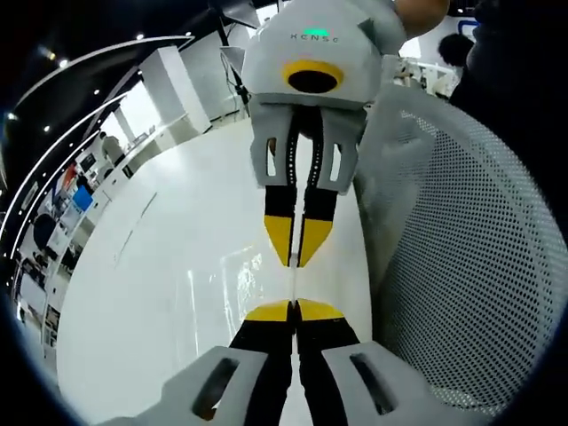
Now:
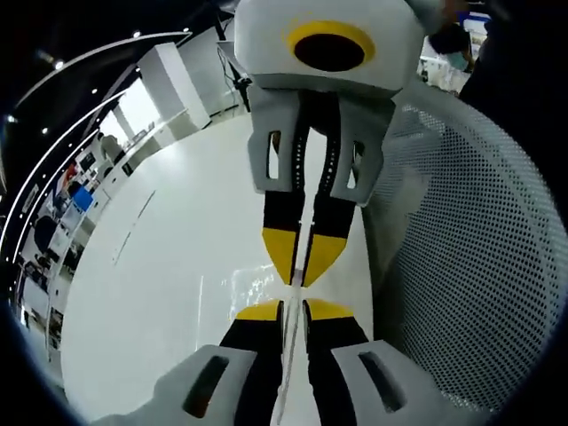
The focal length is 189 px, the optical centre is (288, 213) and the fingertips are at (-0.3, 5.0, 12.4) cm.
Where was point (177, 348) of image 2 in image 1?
[176, 341]
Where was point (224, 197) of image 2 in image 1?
[226, 197]
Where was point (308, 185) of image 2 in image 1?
[299, 181]
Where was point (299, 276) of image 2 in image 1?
[295, 257]
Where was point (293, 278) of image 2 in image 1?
[290, 260]
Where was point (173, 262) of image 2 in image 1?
[175, 258]
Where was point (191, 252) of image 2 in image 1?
[193, 249]
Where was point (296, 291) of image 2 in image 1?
[294, 272]
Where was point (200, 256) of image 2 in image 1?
[202, 252]
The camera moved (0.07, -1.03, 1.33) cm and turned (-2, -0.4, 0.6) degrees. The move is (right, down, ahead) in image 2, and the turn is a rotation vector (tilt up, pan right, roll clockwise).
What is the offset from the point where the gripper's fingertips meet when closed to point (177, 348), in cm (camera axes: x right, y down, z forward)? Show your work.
Same point in image 1: (176, 341)
Lens distortion: too large to triangulate
Depth by eye ~ 17.2 cm
Right of the camera ~ -15.0 cm
Down from the camera ~ 18.2 cm
From the fingertips = (right, down, depth) - fingertips = (-15.0, 18.2, 17.2) - (-0.3, 5.0, 12.4) = (-14.7, 13.2, 4.8) cm
Between the fingers? no
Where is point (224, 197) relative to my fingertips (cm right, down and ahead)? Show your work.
Same point in image 1: (226, 197)
Lens distortion: small
Corrected for the turn = (226, 197) rotated by (2, 0.4, -0.6) degrees = (227, 191)
Shift in y = 191 - 197 = -6 px, too small to triangulate
Depth by eye ~ 34.8 cm
Right of the camera ~ -12.3 cm
Down from the camera ~ -3.1 cm
From the fingertips = (right, down, depth) - fingertips = (-12.3, -3.1, 34.8) - (-0.3, 5.0, 12.4) = (-12.0, -8.1, 22.4) cm
Between the fingers? no
